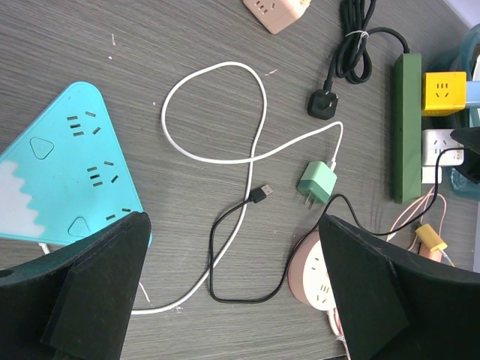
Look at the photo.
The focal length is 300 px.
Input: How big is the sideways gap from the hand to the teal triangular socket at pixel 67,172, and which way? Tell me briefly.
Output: Maybe 12.6 centimeters left.
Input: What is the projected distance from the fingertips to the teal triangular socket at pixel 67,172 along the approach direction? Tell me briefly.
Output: The teal triangular socket at pixel 67,172: 6.6 centimeters.
